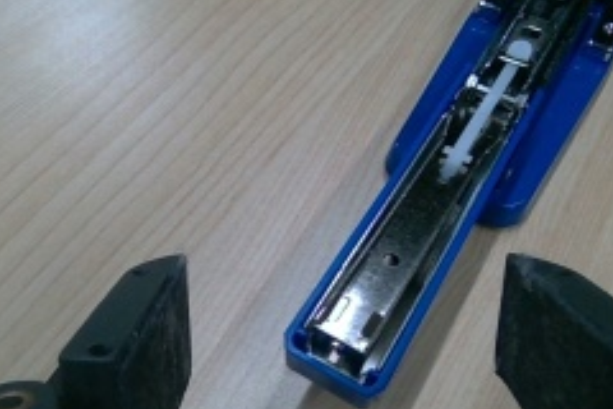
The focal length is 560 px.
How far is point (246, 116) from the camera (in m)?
0.209
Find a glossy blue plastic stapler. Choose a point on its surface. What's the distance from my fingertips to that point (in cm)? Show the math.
Where the fingertips would meet: pixel (333, 300), depth ≈ 11.4 cm
Glossy blue plastic stapler: pixel (514, 88), depth ≈ 17.2 cm
Ahead = object depth - fingertip depth = 17.2 - 11.4 = 5.8 cm
Right of the fingertips ≈ 6.1 cm
Down from the fingertips ≈ -6.2 cm
Distance = √(ahead² + right² + down²) = √(5.8² + 6.1² + (-6.2)²) = 10.5 cm
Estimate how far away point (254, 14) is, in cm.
23.9
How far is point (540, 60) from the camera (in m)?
0.178
